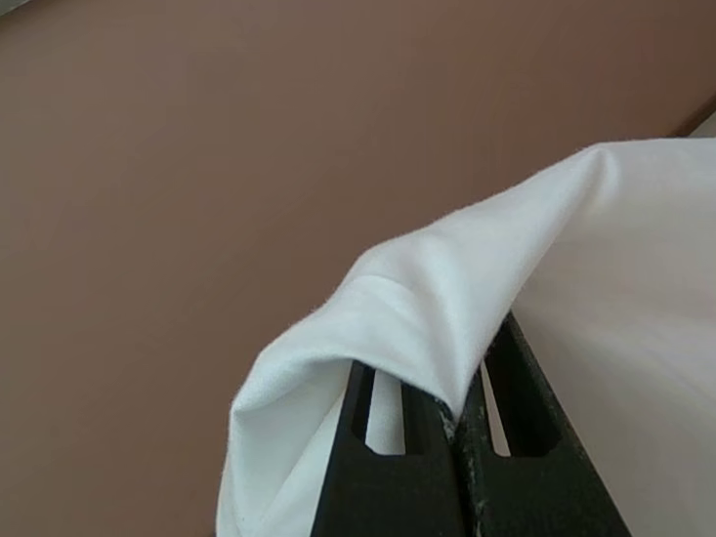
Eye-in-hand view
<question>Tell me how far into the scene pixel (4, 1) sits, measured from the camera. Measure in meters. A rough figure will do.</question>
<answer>0.86 m</answer>
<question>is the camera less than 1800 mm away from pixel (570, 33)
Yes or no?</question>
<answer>Yes</answer>
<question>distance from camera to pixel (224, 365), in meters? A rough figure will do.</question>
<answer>1.20 m</answer>
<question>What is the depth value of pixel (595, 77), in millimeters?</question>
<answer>1461 mm</answer>
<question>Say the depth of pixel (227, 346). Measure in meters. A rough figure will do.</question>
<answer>1.19 m</answer>
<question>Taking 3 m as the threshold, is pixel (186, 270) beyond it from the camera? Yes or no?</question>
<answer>No</answer>
